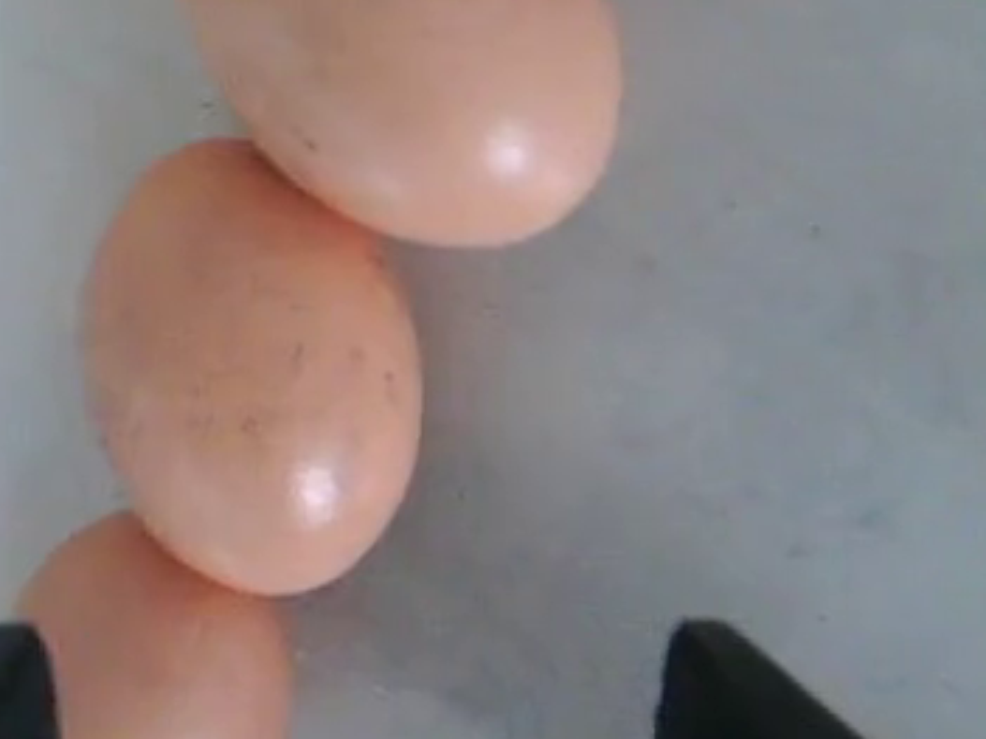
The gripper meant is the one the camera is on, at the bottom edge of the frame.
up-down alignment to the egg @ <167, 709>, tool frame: down 30 mm
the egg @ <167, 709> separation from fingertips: 58 mm
